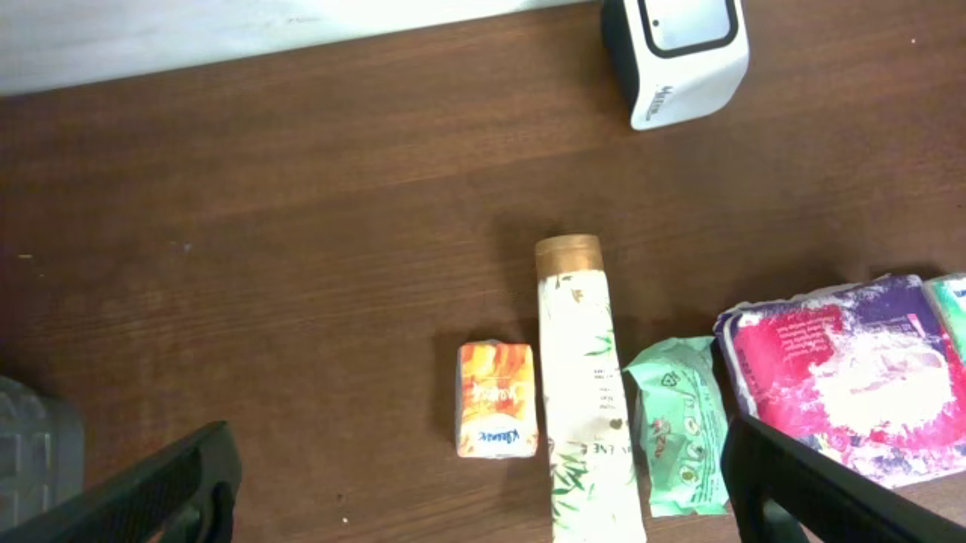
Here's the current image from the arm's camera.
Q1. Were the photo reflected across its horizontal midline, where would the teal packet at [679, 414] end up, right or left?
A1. right

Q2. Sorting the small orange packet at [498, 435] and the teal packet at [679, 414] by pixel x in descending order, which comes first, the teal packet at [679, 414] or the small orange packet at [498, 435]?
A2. the teal packet

